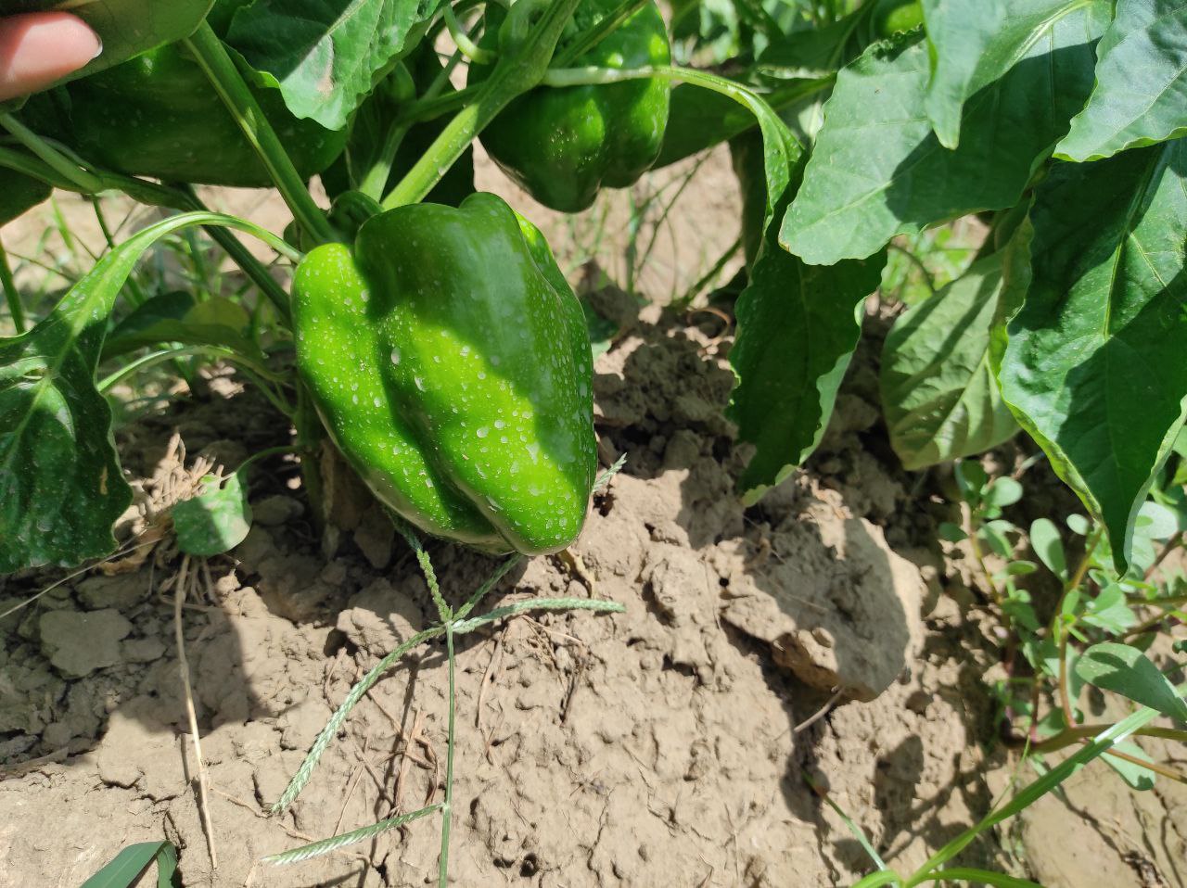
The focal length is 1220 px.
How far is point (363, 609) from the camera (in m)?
0.357
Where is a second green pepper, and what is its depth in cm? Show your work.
Position in the image: (453, 372)
Edge pixels: (372, 219), (550, 550)
Apparent size = √((550 - 372)² + (550 - 219)²) = 376 px
Physical size ≈ 9.6 cm
Distance from the camera = focal length × physical size / apparent size = 1220 × 9.6 / 376 = 31.1 cm
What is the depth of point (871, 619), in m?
0.383
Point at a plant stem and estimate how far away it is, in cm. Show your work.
Position in the image: (257, 131)
Edge pixels: (195, 31), (327, 242)
Apparent size = √((327 - 195)² + (242 - 31)²) = 249 px
Physical size ≈ 6.2 cm
Distance from the camera = focal length × physical size / apparent size = 1220 × 6.2 / 249 = 30.4 cm
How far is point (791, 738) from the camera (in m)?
0.371
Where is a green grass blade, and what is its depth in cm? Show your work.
Position in the image: (343, 714)
Edge pixels: (272, 811), (436, 626)
Apparent size = √((436 - 272)² + (811 - 626)²) = 247 px
Physical size ≈ 6.6 cm
Distance from the camera = focal length × physical size / apparent size = 1220 × 6.6 / 247 = 32.6 cm
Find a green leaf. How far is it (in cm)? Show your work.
Position in the image: (791, 328)
Edge pixels: (784, 477), (787, 128)
Apparent size = √((787 - 784)² + (477 - 128)²) = 349 px
Physical size ≈ 9.7 cm
Distance from the camera = focal length × physical size / apparent size = 1220 × 9.7 / 349 = 33.9 cm
